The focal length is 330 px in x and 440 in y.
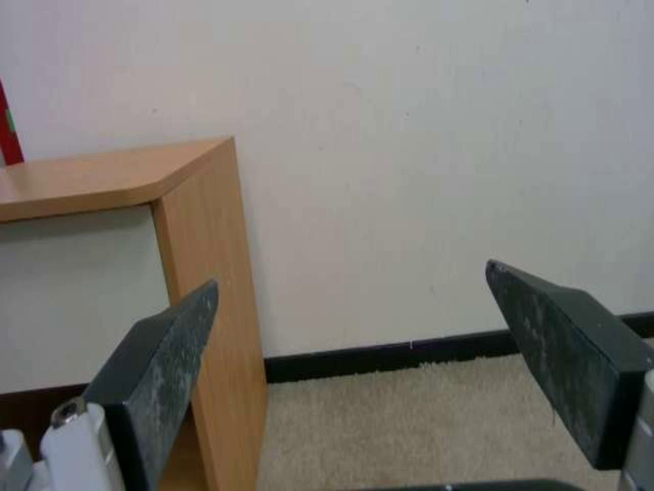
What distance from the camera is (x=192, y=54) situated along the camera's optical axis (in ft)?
1.992

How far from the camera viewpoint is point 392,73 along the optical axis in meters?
0.629

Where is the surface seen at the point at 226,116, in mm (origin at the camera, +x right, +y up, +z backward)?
(-198, 186, -638)

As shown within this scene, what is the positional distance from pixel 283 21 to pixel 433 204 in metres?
0.399

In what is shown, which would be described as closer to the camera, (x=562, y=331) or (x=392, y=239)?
(x=562, y=331)

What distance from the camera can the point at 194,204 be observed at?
1.334 ft

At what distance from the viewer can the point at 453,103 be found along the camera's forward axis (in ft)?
2.125

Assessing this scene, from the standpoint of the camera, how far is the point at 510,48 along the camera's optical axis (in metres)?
0.623

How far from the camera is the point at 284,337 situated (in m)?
0.776

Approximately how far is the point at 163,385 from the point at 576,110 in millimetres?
814

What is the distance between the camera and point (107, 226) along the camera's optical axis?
32.5 cm

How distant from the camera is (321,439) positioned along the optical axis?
67.0 cm

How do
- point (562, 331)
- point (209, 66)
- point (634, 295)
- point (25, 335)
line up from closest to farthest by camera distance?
point (562, 331) → point (25, 335) → point (209, 66) → point (634, 295)

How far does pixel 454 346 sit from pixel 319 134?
491mm

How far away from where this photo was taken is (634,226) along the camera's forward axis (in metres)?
0.729

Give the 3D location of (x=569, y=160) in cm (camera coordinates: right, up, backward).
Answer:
(49.6, 13.2, -68.5)

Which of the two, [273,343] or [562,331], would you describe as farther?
[273,343]

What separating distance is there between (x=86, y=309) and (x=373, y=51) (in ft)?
1.768

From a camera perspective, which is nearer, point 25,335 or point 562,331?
point 562,331

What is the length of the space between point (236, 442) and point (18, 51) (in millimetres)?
648

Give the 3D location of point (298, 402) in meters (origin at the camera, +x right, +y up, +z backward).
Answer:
(-0.071, -0.265, -0.751)

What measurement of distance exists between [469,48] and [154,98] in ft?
1.948

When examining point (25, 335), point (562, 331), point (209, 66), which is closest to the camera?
point (562, 331)
